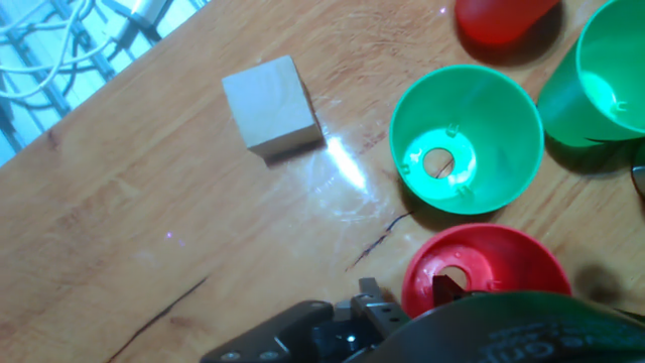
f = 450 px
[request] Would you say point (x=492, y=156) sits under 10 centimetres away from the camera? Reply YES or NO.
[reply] NO
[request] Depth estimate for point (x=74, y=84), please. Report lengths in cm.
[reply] 35.7 centimetres
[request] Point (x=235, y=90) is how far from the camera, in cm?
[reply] 28.9 centimetres
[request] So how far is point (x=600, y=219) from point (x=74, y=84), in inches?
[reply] 15.7 inches
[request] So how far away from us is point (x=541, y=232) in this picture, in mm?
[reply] 312 millimetres
